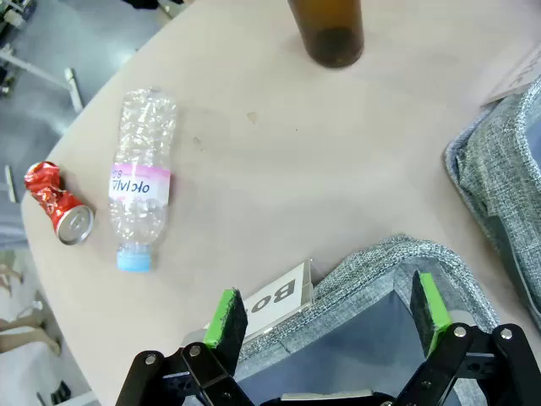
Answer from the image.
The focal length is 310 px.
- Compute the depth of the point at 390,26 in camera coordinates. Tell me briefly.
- Around 9.6 inches.
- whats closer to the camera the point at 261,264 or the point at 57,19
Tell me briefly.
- The point at 261,264, it seems.
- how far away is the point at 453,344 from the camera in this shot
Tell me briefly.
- That's 3.0 inches.
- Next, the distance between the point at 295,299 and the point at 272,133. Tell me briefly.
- approx 5.8 inches
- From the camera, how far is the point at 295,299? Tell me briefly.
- I'd estimate 7.3 inches.
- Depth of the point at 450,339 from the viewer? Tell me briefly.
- It's about 3.1 inches away.
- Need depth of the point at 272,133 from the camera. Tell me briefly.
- About 10.4 inches from the camera.
